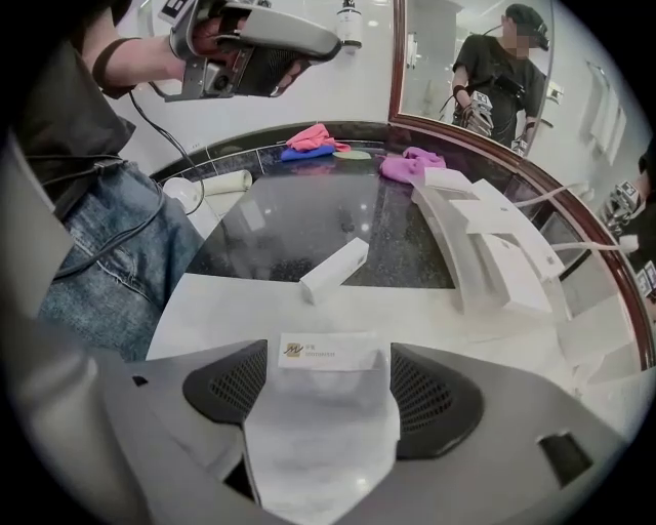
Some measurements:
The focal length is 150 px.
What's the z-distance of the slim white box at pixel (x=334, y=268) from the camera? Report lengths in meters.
0.129 m
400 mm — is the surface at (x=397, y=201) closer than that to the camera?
yes
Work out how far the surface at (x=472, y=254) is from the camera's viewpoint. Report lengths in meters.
0.109 m
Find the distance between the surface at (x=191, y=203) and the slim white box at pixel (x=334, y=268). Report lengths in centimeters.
58.2 cm
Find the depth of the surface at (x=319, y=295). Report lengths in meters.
0.130 m
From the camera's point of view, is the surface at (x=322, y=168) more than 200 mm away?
yes
